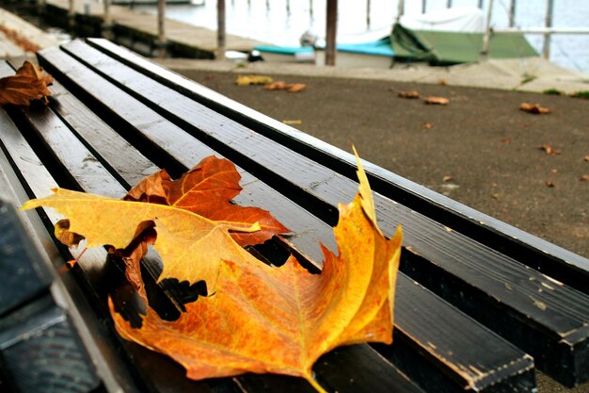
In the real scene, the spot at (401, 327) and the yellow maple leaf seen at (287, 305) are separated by 7.5 cm, point to point.
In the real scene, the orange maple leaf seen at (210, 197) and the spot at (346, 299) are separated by 18.1 cm, point to point.
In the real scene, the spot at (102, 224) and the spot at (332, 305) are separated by 17.5 cm, point to point.
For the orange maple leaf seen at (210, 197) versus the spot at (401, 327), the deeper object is the orange maple leaf seen at (210, 197).
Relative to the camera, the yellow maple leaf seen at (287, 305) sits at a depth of 66.8 cm.
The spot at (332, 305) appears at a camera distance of 65.4 cm.
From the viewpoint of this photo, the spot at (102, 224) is 70.8 cm away.
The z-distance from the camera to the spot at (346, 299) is 64.7 cm.
